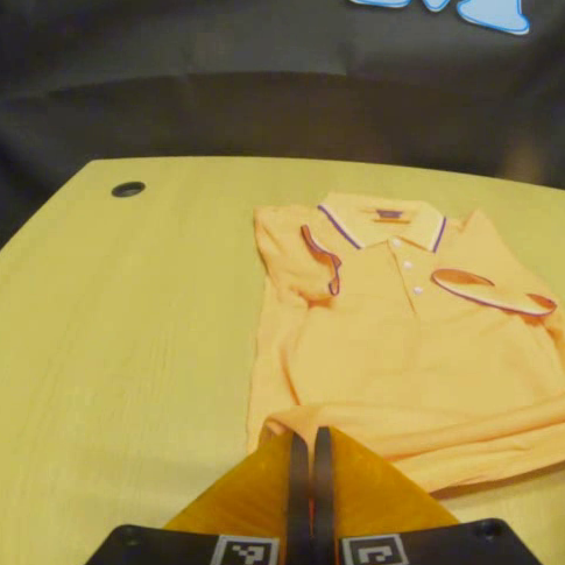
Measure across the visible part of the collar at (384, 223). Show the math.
Physical span ≈ 16.8 cm
Opposite edges: (328, 218), (444, 230)
Apparent span = √((444 - 328)² + (230 - 218)²) = 117 px
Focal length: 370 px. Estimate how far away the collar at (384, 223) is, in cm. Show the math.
Distance = focal length × physical span / apparent span = 370 × 16.8 / 117 = 53.1 cm
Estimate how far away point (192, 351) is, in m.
0.33
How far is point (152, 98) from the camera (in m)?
0.62
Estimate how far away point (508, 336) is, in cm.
35.1
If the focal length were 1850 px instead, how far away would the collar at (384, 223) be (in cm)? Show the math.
Distance = focal length × physical span / apparent span = 1850 × 16.8 / 117 = 265.6 cm
